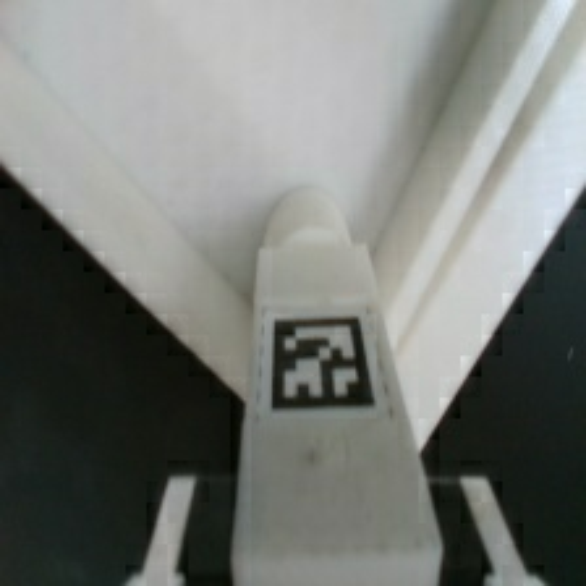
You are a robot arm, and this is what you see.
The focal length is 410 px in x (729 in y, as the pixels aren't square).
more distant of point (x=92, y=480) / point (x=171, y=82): point (x=92, y=480)
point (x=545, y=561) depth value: 194 millimetres
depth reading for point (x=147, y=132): 136 millimetres
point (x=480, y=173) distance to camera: 118 millimetres
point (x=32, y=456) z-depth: 164 millimetres
